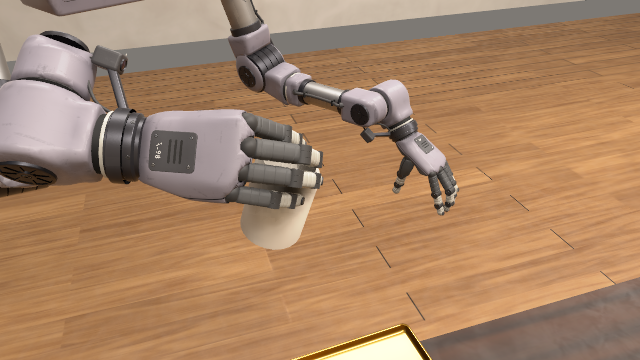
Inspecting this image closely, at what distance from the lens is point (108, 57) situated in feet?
1.42

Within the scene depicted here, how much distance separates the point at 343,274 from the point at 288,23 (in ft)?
11.56

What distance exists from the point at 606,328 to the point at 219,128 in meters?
0.63

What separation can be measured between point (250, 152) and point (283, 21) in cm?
466.0

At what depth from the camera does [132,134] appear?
393 millimetres

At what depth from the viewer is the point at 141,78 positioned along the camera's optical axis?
12.410ft

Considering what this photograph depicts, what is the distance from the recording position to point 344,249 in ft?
6.58

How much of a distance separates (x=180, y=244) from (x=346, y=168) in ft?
3.12

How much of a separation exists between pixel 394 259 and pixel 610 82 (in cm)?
261.5

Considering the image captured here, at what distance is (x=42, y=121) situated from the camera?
1.248ft

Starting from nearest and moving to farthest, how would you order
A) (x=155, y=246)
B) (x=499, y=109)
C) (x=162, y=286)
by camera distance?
(x=162, y=286) < (x=155, y=246) < (x=499, y=109)

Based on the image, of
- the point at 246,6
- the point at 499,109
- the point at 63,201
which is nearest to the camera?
the point at 246,6

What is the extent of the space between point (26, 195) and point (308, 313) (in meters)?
1.62

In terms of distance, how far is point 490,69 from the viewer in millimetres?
3800

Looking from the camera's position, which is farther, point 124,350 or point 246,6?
point 124,350

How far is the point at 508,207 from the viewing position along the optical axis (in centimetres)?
223.3

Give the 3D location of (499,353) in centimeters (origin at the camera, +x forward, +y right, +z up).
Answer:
(65.6, 24.4, -23.6)

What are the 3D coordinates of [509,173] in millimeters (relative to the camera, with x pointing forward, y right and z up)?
(2484, 975, 33)

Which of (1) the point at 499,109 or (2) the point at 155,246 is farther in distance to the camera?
(1) the point at 499,109

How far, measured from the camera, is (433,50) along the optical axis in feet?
13.90

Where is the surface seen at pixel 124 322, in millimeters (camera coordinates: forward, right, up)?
(1696, -687, -501)

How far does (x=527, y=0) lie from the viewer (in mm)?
5511

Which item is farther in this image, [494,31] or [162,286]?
[494,31]
